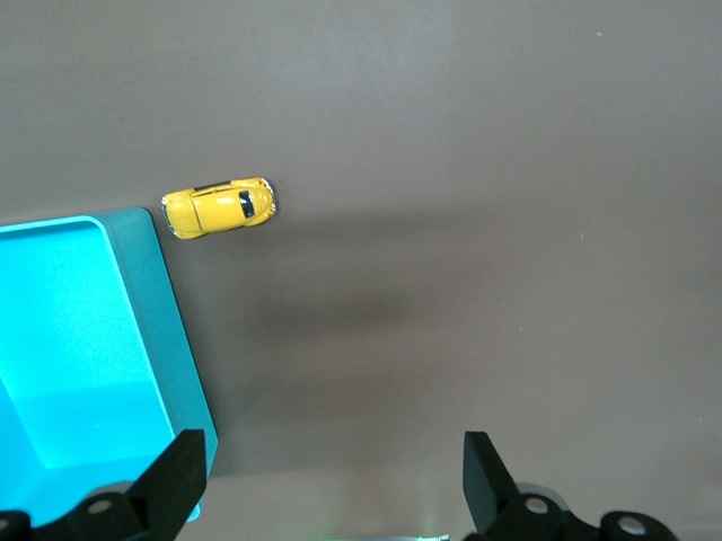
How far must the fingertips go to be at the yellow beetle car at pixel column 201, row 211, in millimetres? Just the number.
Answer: 314
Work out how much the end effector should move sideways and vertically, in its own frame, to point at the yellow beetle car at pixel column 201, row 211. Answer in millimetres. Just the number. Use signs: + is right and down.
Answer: [-145, -101]
